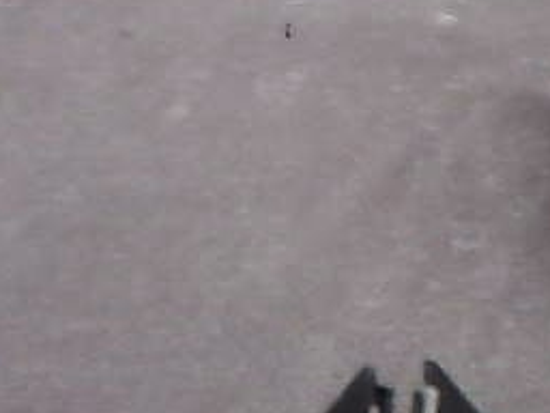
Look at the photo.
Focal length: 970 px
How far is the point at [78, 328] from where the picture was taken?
roughly 0.31 metres
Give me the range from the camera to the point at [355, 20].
roughly 0.47 metres
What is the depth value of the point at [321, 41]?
roughly 0.46 metres
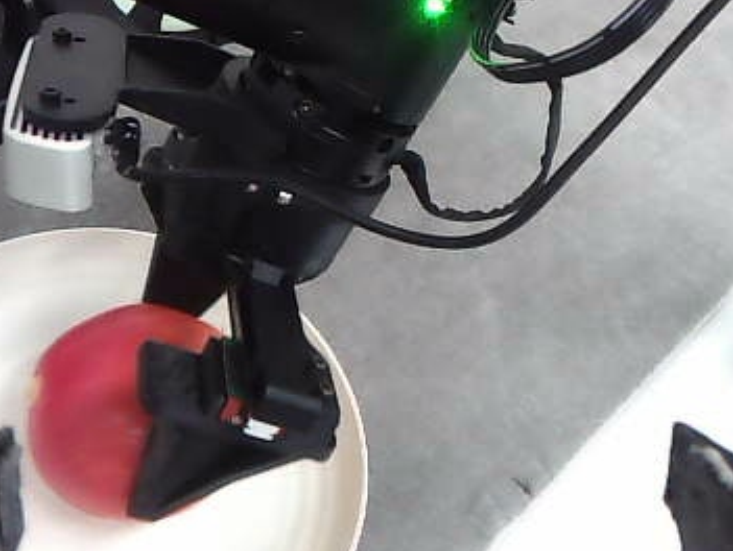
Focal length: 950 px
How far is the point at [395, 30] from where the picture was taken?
roughly 0.25 metres
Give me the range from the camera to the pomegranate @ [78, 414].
roughly 0.32 metres
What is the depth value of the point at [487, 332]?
roughly 0.49 metres
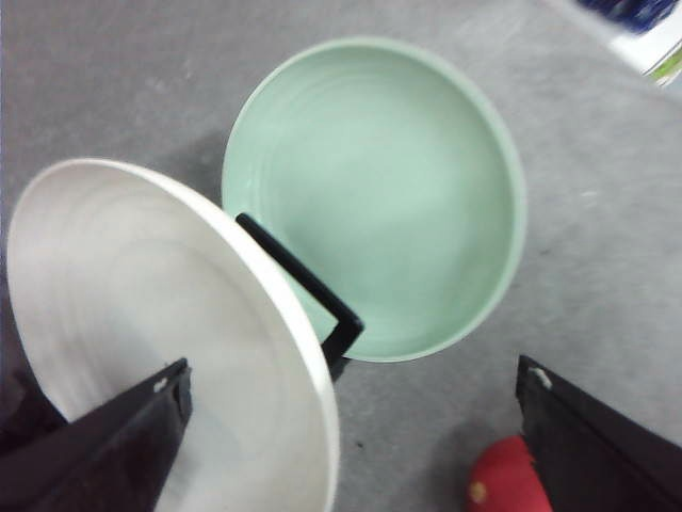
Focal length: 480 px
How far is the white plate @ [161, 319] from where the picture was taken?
roughly 0.26 metres
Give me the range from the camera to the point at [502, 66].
roughly 0.62 metres
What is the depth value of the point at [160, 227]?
roughly 0.24 metres
